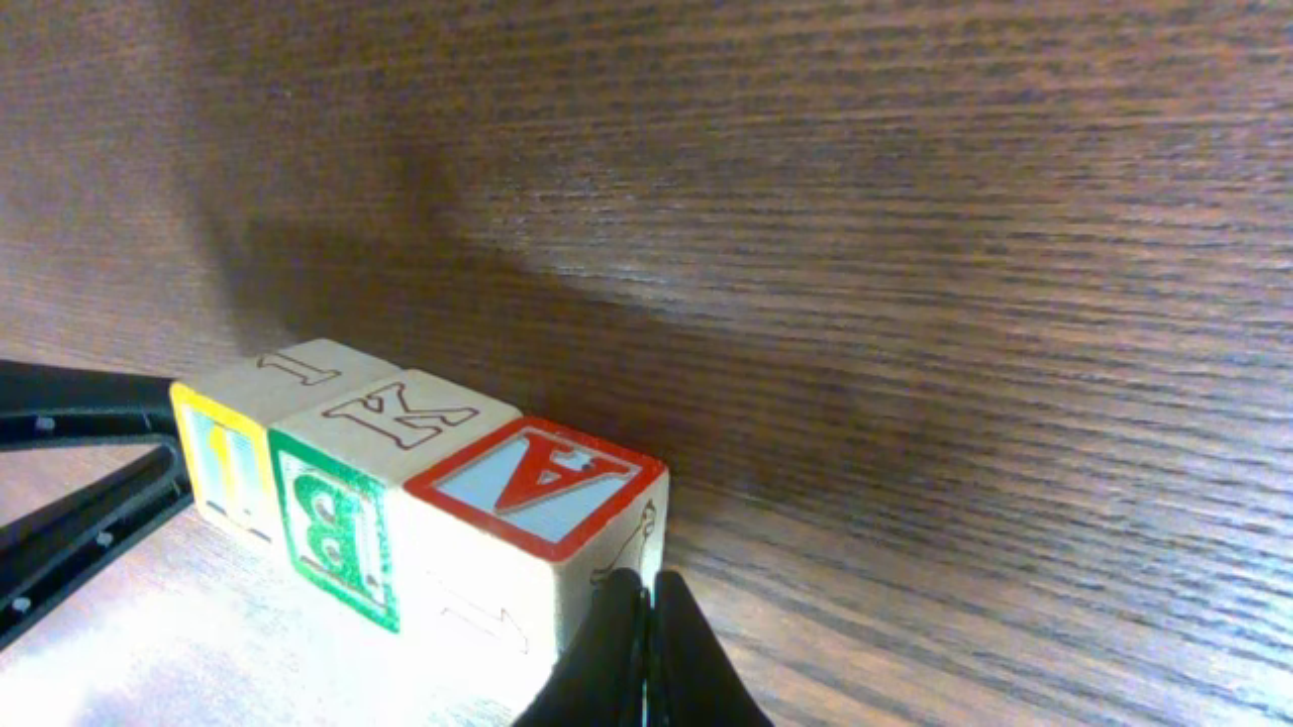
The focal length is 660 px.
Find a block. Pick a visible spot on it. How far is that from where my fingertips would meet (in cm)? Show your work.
Where the fingertips would meet: at (639, 601), depth ~ 9.5 cm
Block: at (235, 400), depth ~ 11.3 cm
Ahead = object depth - fingertip depth = 11.3 - 9.5 = 1.8 cm
Right of the fingertips ~ -7.0 cm
Down from the fingertips ~ -2.8 cm
Total distance = sqrt(ahead**2 + right**2 + down**2) = sqrt(1.8**2 + (-7.0)**2 + (-2.8)**2) = 7.8 cm
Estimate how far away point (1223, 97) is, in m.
0.060
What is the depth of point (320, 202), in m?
0.131
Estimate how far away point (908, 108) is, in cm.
7.3
